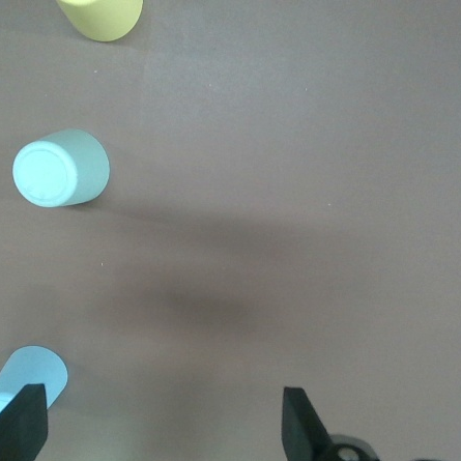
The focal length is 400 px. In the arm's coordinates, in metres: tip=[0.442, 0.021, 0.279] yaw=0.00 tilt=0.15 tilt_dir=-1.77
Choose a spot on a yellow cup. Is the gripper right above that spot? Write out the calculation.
Yellow cup: at (102, 20)
Where the gripper would land: (190, 237)
Gap right in the image ≈ -0.072 m
Gap up in the image ≈ 0.203 m
Image right, in the arm's axes = (cos(yaw), sin(yaw)) = (cos(0.00), sin(0.00)) = (1.000, 0.000)
Image up, in the arm's axes = (-sin(yaw), cos(yaw)) = (0.000, 1.000)
Move = gap right × image right + gap up × image up = -0.072 × (1.000, 0.000) + 0.203 × (0.000, 1.000) = (-0.072, 0.203) m
Goal = tip + move = (0.442, 0.021) + (-0.072, 0.203) = (0.370, 0.224) m
Length of the move = √((-0.072)² + 0.203²) = 0.215 m
Lined up (within 0.02 m)? 0.215 ≥ 0.02, so no
